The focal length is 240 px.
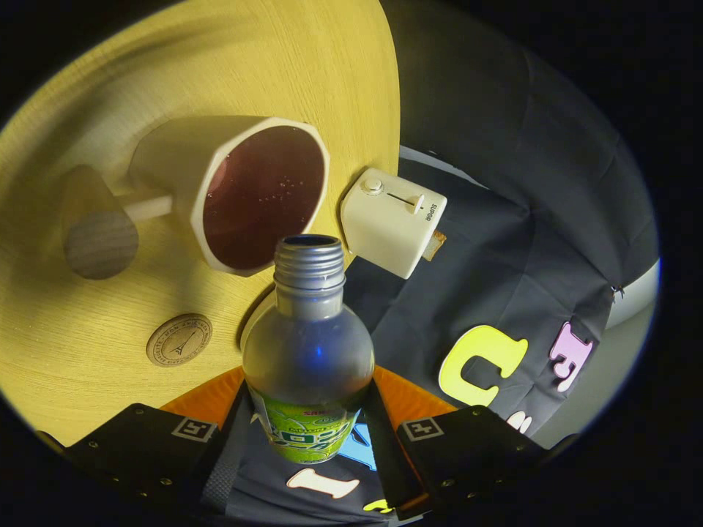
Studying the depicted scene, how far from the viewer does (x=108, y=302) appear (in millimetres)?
112

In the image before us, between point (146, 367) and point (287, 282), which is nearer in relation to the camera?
point (287, 282)

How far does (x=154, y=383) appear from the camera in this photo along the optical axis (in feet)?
0.608

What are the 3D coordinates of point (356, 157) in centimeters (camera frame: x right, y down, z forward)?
(1.4, -19.7, 35.8)

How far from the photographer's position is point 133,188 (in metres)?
0.096

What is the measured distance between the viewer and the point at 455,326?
65.9cm

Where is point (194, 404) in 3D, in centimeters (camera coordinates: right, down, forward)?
(-6.8, 7.4, 7.3)

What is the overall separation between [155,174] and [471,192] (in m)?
1.000

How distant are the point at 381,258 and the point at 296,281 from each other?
0.399m

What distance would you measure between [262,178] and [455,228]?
77.6 centimetres

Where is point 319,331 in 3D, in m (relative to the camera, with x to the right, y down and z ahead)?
(-0.012, 0.031, 0.090)

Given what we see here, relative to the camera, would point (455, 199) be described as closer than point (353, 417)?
No

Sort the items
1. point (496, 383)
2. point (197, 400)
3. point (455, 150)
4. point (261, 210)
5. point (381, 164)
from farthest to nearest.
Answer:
point (455, 150)
point (496, 383)
point (381, 164)
point (261, 210)
point (197, 400)

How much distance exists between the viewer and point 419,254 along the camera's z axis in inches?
15.16

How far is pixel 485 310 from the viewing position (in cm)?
67.3

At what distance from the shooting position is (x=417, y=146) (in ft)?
2.674

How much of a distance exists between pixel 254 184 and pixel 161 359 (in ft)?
0.783

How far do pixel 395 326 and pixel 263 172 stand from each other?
0.627 meters

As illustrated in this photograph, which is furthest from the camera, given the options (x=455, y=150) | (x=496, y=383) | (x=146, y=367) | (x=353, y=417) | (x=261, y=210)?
(x=455, y=150)

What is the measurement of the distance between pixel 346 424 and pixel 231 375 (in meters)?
0.072

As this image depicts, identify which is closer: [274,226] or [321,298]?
[321,298]

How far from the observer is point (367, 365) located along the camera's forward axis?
10.1cm

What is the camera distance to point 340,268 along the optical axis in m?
0.093
